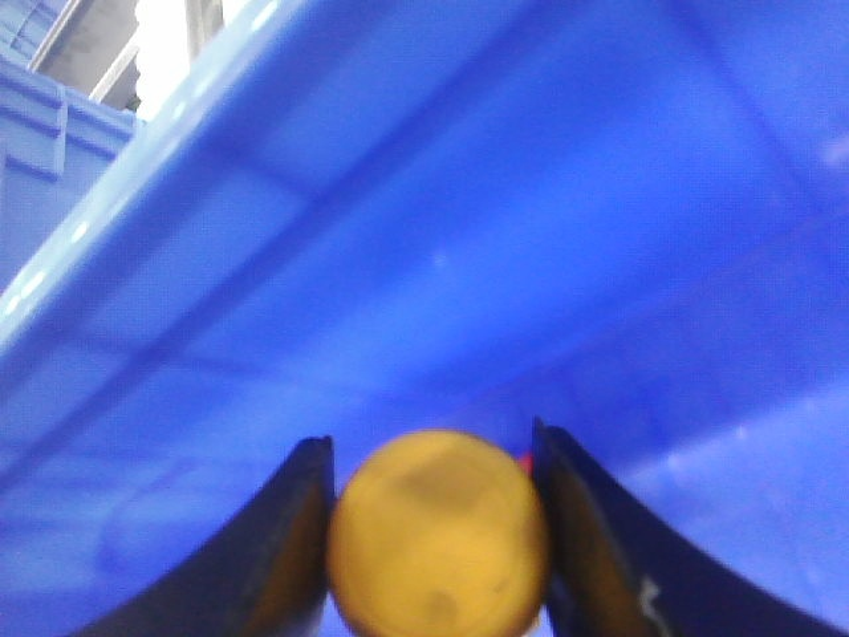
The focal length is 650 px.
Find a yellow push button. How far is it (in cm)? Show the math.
Position in the image: (438, 540)
Opposite edges: (329, 533), (547, 533)
Span in pixels = 547 - 329 = 218 px
True span: about 3.2 cm
Distance = focal length * true span / span in pixels = 650 * 3.2 / 218 = 9.5 cm
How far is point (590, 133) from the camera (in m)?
0.140
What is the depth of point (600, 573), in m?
0.078
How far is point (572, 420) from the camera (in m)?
0.232
